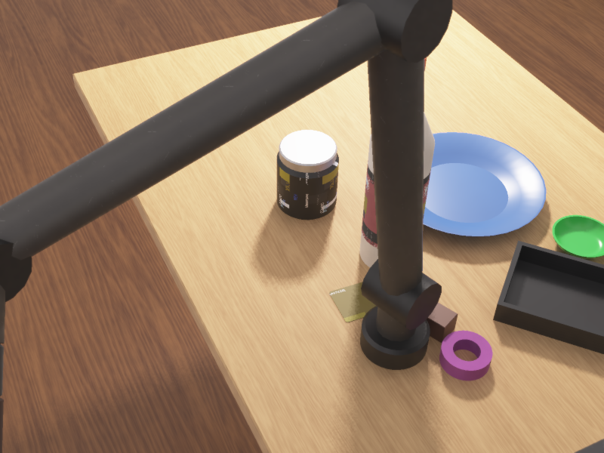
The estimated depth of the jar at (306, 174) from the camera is 110.0 cm.
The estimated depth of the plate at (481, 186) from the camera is 121.0 cm.
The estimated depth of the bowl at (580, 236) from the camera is 113.8 cm.
